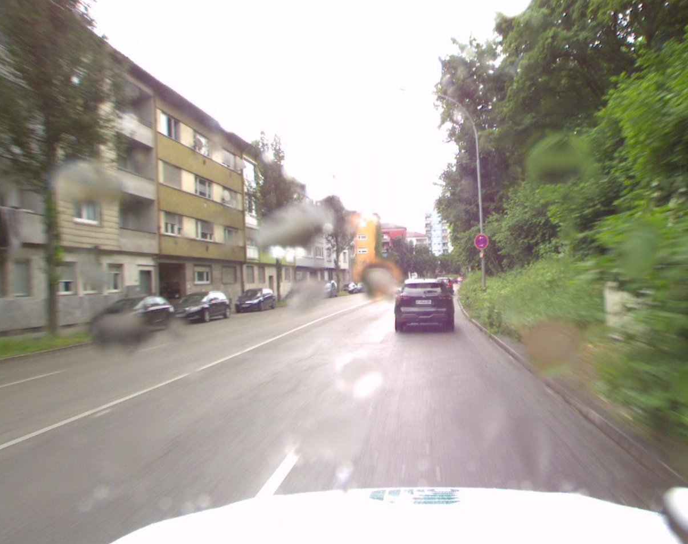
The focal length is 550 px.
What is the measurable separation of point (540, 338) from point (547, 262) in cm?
1008

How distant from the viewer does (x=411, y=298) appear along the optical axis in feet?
51.6

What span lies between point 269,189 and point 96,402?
36541 millimetres

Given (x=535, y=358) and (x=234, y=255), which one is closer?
(x=535, y=358)

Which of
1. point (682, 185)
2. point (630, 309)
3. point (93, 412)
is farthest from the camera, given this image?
point (682, 185)

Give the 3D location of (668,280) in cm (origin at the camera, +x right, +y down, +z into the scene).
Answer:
(266, 7, 422)

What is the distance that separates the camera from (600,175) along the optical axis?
15.3 meters

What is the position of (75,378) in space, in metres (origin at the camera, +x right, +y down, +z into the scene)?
(-4.73, 1.90, 10.56)

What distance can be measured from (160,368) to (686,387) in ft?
30.7

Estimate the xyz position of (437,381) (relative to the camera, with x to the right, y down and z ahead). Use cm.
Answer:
(147, 166, 831)

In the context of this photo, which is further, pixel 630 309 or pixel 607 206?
pixel 607 206

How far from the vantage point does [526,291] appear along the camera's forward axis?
1684 centimetres

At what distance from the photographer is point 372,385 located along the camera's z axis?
8.26m

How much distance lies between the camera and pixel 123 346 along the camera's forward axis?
16573mm

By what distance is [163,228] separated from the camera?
109ft

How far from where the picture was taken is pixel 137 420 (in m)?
6.88

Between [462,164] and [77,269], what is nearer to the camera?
[77,269]

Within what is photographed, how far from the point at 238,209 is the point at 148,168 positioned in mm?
13172

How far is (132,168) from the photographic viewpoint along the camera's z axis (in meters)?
32.5

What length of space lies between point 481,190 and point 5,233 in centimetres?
2549

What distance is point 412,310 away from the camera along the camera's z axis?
1578 centimetres

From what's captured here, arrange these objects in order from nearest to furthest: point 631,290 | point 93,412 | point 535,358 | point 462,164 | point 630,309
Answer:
point 631,290
point 630,309
point 93,412
point 535,358
point 462,164

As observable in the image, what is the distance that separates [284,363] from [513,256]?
19689mm
